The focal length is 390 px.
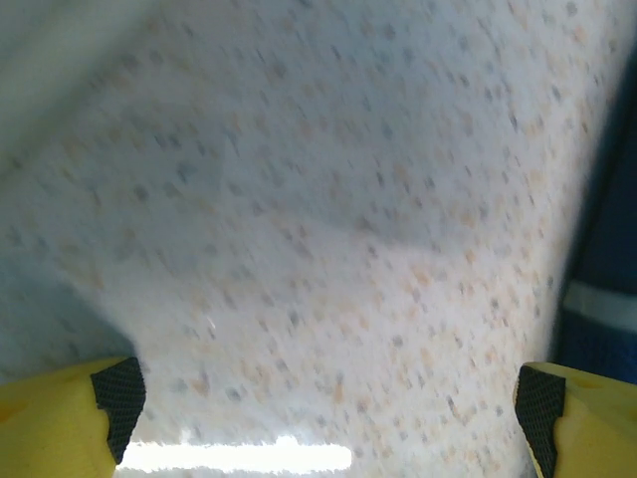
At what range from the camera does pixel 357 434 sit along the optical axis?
0.404 feet

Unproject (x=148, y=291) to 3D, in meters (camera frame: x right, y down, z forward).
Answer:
(-0.040, 0.012, 0.092)

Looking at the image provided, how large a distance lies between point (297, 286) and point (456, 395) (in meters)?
0.074

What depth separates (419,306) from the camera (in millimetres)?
122

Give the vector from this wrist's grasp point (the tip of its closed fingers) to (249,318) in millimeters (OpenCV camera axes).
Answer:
(-19, -14, 10)

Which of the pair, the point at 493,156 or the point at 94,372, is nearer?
the point at 94,372

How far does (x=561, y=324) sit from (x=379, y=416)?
0.259 ft

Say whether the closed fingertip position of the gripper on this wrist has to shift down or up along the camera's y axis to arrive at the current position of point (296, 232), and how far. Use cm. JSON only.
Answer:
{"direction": "up", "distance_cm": 3.6}

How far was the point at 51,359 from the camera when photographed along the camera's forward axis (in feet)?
0.288

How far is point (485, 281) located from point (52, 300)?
0.404 feet

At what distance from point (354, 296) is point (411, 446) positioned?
6.2cm

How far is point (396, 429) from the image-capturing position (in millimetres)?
128

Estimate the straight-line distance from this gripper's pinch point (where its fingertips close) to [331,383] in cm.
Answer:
2.5

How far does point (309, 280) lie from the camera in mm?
107

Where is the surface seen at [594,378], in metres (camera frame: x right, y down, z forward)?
(0.057, 0.029, 0.079)

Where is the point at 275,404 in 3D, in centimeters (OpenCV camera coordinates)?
(-1.1, 4.7, 11.1)

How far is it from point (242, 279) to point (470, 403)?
0.316 feet

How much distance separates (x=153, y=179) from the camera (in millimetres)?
88

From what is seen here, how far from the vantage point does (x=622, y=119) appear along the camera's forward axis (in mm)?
138

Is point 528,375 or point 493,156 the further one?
point 493,156

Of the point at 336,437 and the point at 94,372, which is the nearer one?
the point at 94,372

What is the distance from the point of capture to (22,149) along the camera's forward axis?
3.08 inches

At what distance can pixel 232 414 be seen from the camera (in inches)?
4.19

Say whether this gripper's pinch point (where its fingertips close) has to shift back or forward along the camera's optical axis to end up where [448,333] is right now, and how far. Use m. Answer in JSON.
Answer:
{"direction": "forward", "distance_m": 0.035}

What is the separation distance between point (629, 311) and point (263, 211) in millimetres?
115
